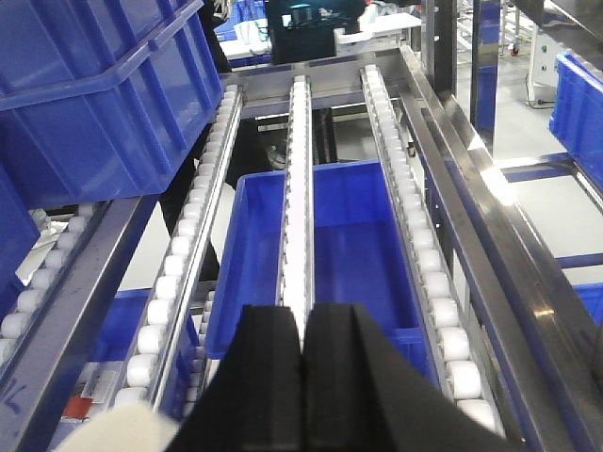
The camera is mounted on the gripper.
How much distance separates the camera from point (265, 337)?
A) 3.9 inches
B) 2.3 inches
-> A
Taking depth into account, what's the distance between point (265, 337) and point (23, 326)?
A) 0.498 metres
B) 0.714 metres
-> A
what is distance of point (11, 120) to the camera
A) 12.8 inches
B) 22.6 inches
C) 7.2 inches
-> B
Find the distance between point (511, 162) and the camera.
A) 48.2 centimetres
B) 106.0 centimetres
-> B
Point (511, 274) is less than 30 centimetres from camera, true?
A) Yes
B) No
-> B
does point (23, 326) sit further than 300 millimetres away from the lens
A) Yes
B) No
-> A
